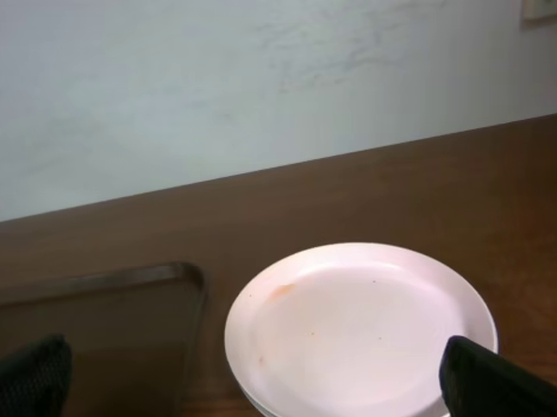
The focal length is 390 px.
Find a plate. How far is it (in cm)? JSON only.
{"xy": [345, 316], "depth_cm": 31.7}
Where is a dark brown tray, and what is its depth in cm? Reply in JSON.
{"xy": [123, 314], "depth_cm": 38.8}
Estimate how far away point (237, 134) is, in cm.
60.2
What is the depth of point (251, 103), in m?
0.578
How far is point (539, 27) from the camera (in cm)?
51.0
